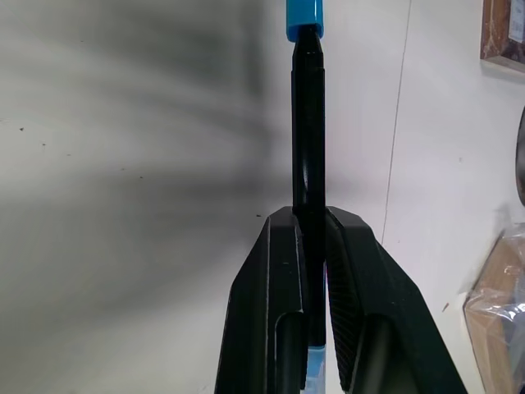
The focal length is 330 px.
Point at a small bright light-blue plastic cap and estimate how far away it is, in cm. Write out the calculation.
Position in the image: (303, 12)
Edges: (286, 20), (322, 20)
Size in pixels = 322 - 286 = 36 px
Actual size ~ 1.1 cm
Depth = focal length * actual size / size in pixels = 330 * 1.1 / 36 = 10.1 cm
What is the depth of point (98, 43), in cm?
10.9
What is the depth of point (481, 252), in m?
0.378
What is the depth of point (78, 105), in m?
0.107
